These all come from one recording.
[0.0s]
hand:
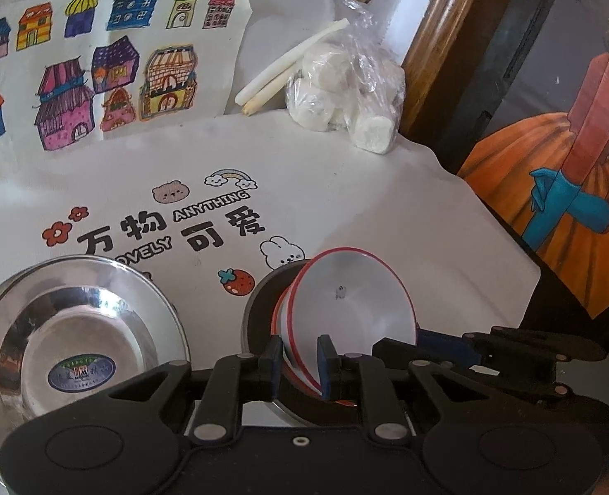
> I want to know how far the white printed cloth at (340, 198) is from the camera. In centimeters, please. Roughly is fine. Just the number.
37
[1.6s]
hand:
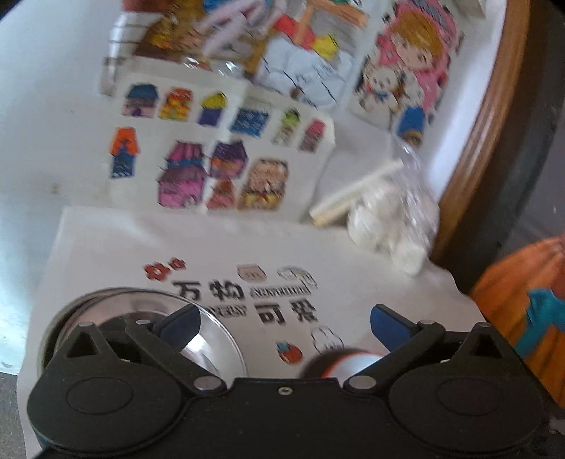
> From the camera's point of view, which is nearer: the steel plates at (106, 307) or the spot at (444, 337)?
spot at (444, 337)
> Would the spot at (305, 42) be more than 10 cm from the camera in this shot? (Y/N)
Y.
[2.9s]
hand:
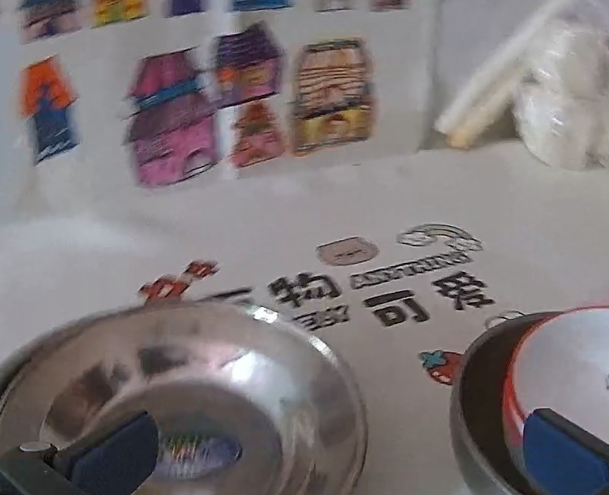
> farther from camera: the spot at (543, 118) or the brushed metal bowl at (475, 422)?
spot at (543, 118)
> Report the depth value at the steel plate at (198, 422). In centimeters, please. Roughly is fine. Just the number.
24
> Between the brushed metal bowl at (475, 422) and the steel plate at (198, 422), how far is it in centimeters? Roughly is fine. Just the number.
12
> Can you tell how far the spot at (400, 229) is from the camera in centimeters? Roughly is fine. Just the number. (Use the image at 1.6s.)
48
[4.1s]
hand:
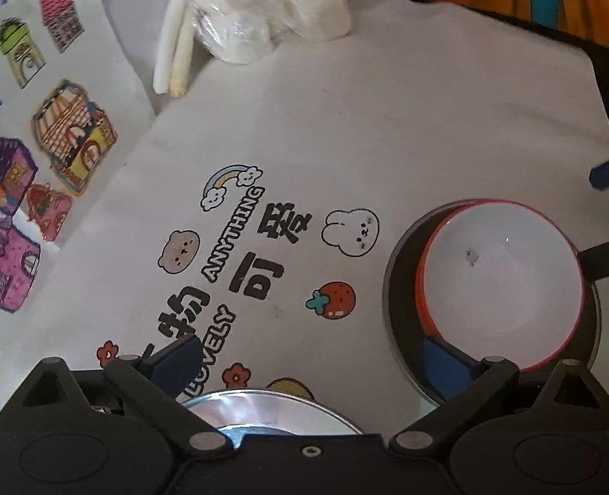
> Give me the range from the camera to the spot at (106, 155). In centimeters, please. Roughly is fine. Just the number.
32
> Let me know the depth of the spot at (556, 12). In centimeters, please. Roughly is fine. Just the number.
48
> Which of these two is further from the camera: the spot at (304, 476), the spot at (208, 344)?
spot at (208, 344)
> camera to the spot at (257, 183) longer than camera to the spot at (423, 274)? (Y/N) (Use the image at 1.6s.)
N.
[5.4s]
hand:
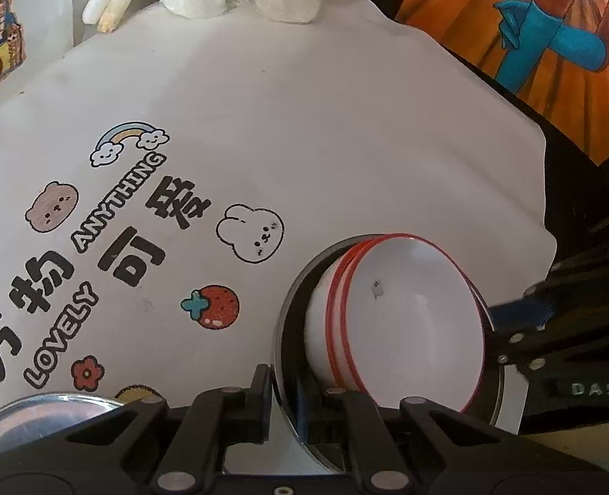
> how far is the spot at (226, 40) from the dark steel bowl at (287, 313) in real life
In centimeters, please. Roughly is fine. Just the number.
30
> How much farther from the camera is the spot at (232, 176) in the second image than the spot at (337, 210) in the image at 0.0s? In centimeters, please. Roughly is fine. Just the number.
6
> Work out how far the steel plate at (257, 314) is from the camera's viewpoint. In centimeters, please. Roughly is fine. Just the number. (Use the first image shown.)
17
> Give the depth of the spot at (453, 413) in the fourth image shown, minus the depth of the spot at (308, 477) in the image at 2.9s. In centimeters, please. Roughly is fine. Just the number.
-14
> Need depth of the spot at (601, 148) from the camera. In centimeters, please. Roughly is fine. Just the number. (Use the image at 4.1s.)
24
